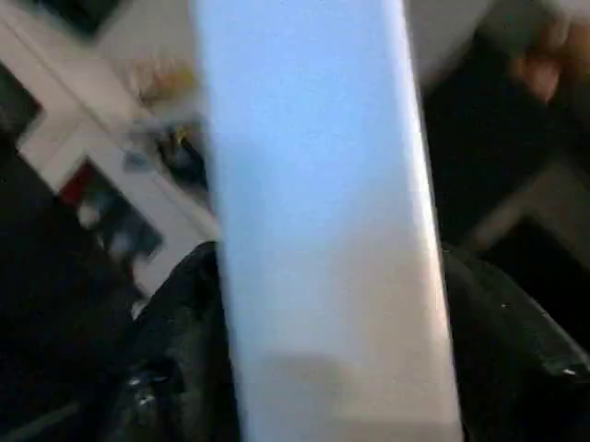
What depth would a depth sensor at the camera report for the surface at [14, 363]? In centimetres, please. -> 42.2 cm
